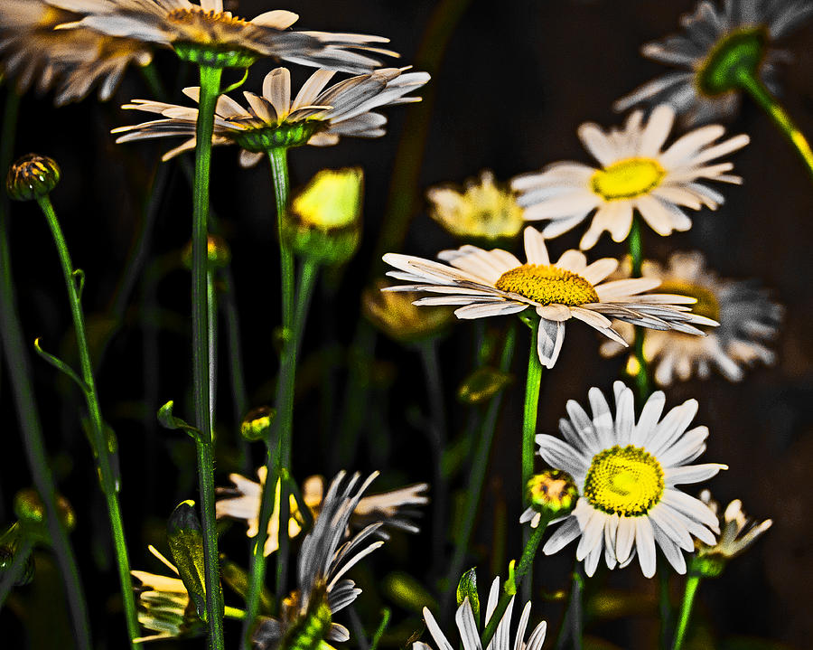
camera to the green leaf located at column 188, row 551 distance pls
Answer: about 0.162 m
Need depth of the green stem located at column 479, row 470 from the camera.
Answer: about 0.210 m
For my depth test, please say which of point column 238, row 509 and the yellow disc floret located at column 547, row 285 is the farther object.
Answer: point column 238, row 509
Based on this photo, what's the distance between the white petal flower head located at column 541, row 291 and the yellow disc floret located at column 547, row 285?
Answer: about 0.002 m
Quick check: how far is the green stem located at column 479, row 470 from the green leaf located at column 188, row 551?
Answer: about 0.069 m
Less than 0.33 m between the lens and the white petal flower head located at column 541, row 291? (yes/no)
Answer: yes
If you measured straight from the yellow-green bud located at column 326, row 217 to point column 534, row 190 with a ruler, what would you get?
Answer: about 0.078 m
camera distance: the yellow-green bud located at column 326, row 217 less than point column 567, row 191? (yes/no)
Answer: yes
